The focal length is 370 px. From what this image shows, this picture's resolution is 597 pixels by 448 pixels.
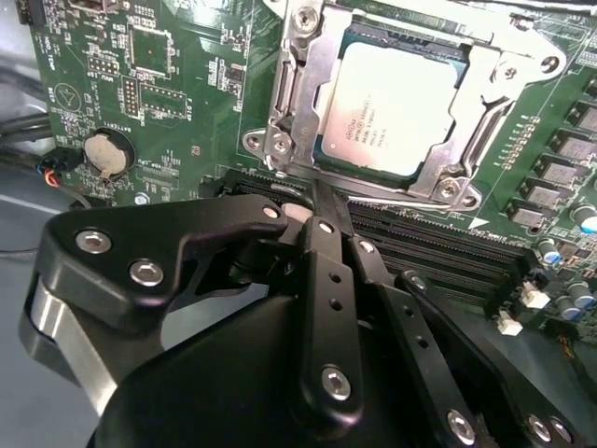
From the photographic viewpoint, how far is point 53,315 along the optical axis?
0.232 feet

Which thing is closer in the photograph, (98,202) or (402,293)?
(402,293)

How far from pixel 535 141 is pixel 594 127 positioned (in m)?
0.018

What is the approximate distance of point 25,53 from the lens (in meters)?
0.169

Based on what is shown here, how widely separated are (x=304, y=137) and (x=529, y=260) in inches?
4.41

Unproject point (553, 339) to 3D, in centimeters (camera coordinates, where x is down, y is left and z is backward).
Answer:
(6.1, -13.4, -19.0)

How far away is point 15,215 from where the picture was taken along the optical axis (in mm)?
187

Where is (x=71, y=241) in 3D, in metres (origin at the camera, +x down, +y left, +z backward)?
(0.004, 0.042, -0.069)

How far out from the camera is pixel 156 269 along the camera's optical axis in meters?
0.073

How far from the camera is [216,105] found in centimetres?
15.2

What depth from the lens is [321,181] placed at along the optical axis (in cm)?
15.8

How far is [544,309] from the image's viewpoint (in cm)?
18.5

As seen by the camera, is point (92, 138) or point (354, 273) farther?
point (92, 138)

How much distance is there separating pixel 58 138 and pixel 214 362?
6.38 inches

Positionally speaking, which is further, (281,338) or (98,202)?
(98,202)

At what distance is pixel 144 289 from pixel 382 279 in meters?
0.071

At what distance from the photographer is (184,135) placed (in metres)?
0.163
